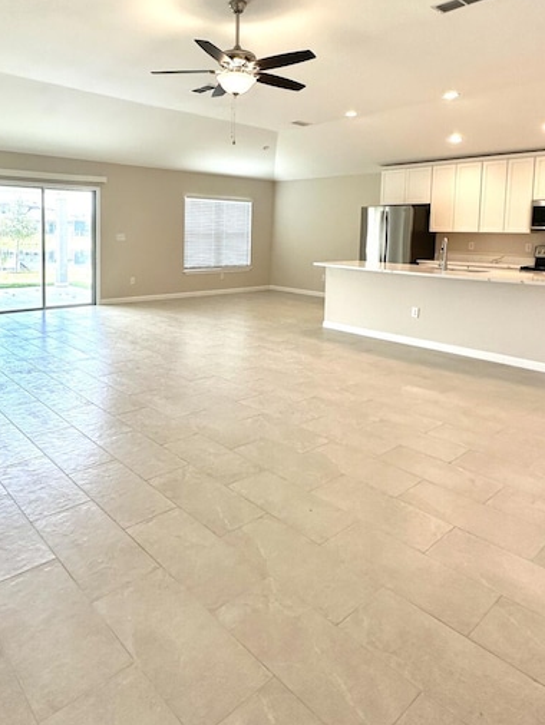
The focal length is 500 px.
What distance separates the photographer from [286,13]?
10.6 ft

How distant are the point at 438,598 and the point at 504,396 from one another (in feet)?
9.47

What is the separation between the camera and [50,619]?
1906mm

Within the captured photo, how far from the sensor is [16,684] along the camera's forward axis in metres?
1.66

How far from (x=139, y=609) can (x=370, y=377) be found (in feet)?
11.2

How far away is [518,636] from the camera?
2079 millimetres

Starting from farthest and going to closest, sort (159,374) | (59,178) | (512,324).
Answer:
1. (59,178)
2. (512,324)
3. (159,374)

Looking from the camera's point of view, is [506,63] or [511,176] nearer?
[506,63]

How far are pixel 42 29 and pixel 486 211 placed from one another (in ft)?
21.5

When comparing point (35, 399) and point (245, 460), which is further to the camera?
point (35, 399)

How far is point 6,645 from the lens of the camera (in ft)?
5.84

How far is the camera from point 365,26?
353 cm

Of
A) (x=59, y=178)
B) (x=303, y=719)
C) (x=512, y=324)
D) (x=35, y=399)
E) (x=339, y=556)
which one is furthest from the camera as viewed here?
(x=59, y=178)

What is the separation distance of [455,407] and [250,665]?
2.99 meters

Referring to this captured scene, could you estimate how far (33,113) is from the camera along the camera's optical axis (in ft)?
18.7

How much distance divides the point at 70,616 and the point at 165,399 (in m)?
2.27

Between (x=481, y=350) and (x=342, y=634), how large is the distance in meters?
4.60

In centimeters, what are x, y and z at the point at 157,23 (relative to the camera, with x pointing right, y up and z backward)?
(-89, 263, -336)

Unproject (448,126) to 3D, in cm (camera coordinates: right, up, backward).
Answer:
(244, 334, -681)

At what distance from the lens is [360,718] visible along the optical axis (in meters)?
1.70

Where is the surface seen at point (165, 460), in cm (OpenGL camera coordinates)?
(-65, -54, -309)

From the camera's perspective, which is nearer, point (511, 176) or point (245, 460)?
point (245, 460)

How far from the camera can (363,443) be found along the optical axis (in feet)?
11.6
